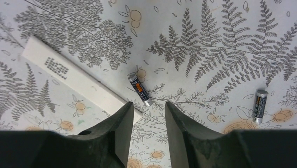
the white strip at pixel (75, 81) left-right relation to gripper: left
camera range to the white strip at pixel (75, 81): 0.18 metres
